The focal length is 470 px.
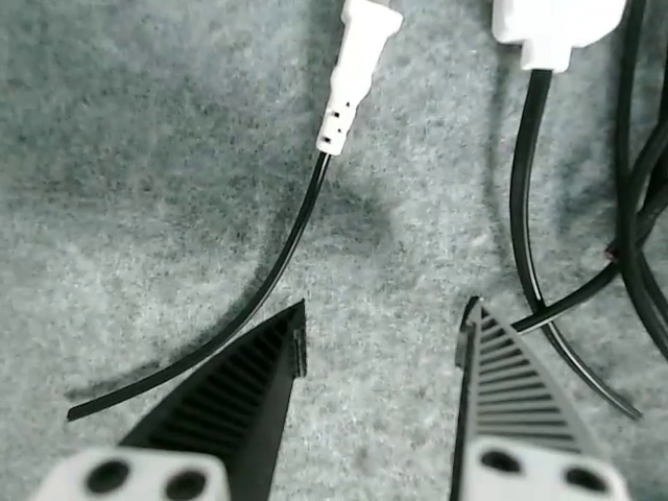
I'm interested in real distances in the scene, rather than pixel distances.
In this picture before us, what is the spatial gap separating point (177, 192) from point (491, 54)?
0.10 meters

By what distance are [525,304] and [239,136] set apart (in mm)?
102

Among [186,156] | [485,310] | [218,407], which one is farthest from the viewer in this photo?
[186,156]

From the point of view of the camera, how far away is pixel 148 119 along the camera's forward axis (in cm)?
13.8

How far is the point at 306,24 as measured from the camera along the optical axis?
0.430 feet

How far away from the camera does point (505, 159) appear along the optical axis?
5.46 inches

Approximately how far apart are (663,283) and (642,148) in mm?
47

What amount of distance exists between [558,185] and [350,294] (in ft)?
0.23

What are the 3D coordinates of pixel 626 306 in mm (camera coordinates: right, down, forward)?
(92, 17, 148)

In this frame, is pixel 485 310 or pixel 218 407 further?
pixel 485 310

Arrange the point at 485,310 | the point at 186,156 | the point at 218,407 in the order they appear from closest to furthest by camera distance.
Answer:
the point at 218,407 → the point at 485,310 → the point at 186,156

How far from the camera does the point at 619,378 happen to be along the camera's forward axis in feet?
0.51

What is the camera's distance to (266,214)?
0.14 metres

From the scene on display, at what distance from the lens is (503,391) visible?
9.1cm

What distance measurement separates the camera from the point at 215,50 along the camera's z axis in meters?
0.13

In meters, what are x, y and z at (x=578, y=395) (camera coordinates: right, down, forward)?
(0.080, 0.047, 0.155)

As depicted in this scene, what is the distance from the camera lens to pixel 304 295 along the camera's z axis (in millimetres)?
149

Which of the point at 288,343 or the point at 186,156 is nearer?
the point at 288,343

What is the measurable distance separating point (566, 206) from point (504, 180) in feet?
0.07

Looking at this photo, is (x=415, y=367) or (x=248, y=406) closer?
(x=248, y=406)

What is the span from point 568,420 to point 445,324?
0.221 ft

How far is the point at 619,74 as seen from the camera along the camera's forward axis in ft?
0.43

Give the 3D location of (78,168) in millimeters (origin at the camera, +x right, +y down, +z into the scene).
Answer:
(-76, -24, 141)
